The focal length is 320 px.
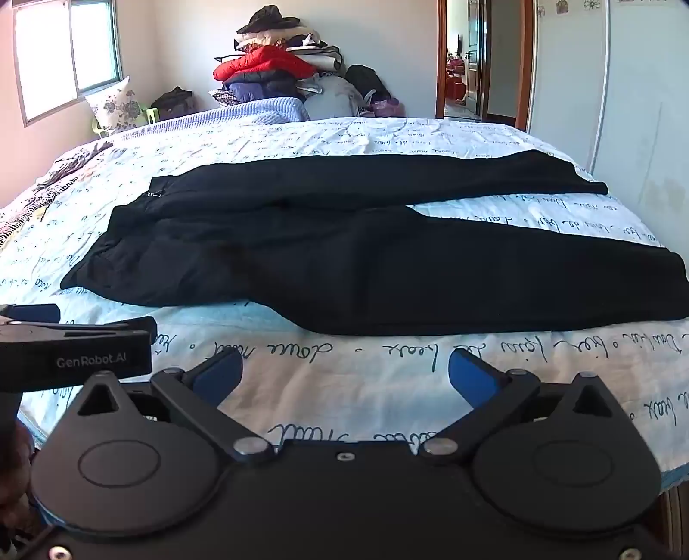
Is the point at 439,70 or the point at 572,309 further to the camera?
the point at 439,70

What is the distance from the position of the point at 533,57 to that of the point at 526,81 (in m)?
0.151

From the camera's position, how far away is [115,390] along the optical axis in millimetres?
65

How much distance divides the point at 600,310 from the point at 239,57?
94.73 inches

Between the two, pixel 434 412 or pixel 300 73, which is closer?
pixel 434 412

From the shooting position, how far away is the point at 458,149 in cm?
57.3

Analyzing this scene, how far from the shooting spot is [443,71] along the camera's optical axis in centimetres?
215.9

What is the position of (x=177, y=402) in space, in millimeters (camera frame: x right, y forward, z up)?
(-42, 68, -30)

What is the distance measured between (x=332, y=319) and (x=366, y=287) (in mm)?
37

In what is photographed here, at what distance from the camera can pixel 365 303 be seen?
9.00 inches

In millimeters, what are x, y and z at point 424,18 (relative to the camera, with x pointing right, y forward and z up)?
(631, 1883, 2091)

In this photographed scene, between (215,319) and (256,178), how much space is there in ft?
0.839

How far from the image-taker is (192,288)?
0.809ft

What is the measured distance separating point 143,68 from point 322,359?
3.411m

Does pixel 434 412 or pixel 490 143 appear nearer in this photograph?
pixel 434 412

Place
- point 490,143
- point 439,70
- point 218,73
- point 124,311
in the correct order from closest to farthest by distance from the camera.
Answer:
point 124,311 → point 490,143 → point 218,73 → point 439,70

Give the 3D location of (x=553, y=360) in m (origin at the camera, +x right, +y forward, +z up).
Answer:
(0.146, 0.188, -0.056)

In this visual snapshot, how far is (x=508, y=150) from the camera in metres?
0.572

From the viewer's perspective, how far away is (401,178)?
1.361 ft

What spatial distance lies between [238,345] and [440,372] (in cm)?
14.1

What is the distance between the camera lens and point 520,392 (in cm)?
7.4

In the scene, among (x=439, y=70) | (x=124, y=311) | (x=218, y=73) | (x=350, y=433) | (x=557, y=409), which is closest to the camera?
(x=557, y=409)

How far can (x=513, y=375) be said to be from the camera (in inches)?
3.38
